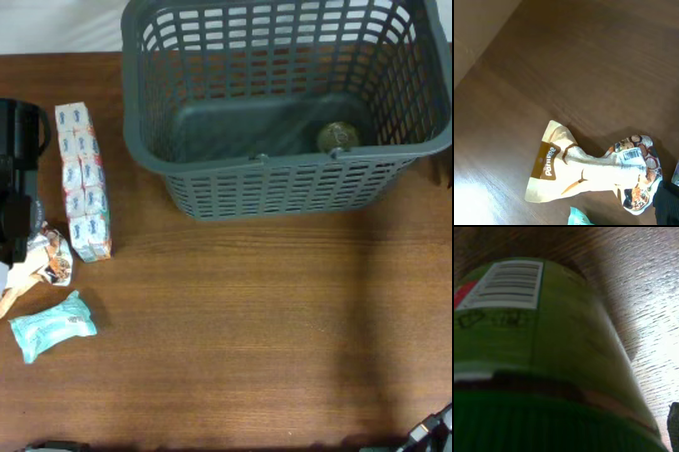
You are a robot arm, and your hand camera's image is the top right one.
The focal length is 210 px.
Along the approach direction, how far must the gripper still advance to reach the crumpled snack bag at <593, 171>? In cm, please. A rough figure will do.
20 cm more.

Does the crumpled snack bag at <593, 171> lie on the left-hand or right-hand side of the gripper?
Right.

